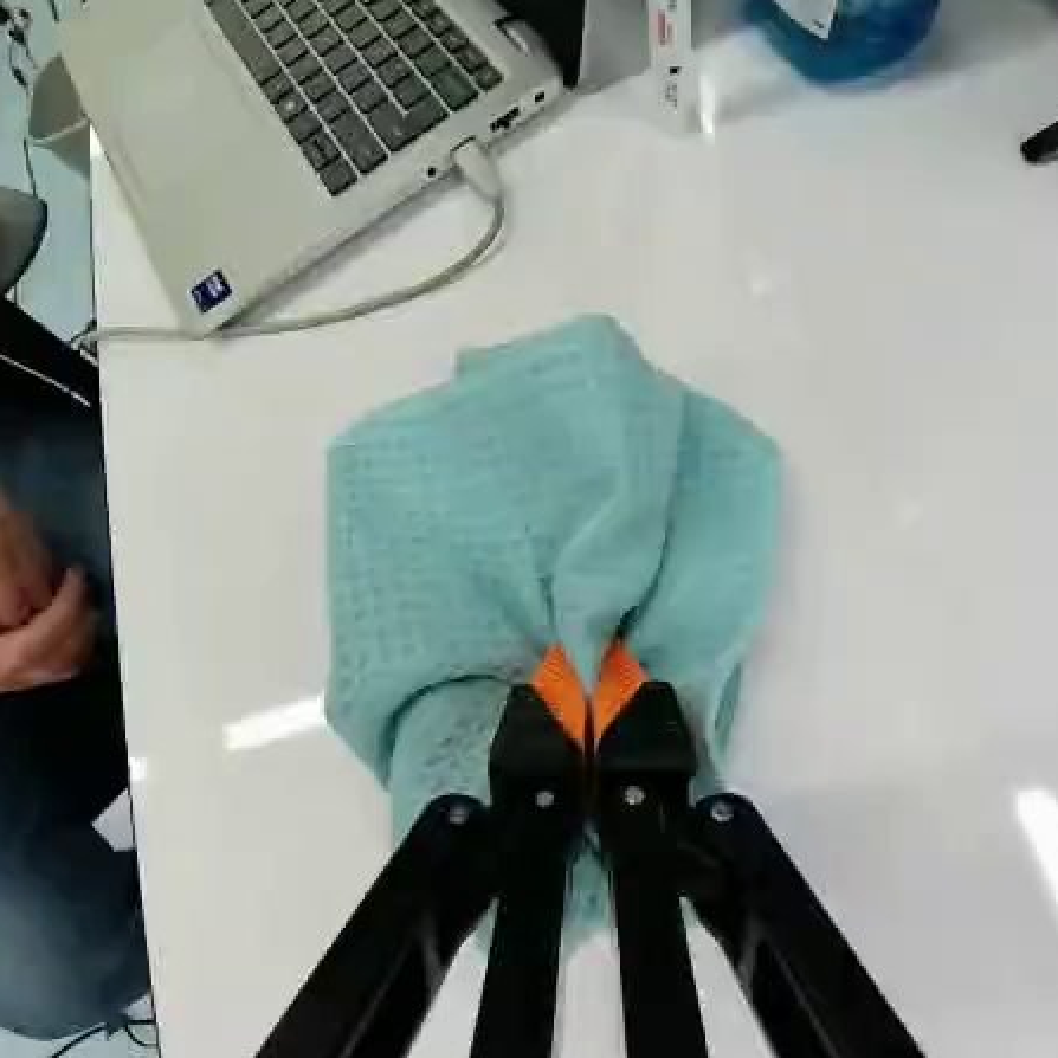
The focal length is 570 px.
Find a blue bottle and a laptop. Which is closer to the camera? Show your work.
Blue bottle: at (839, 29), depth ≈ 23.2 cm
Laptop: at (266, 112), depth ≈ 29.3 cm
Comparison: 23.2 < 29.3
Closer: blue bottle
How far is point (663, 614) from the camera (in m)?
0.19
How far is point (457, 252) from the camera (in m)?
0.27
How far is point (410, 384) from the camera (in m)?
0.26
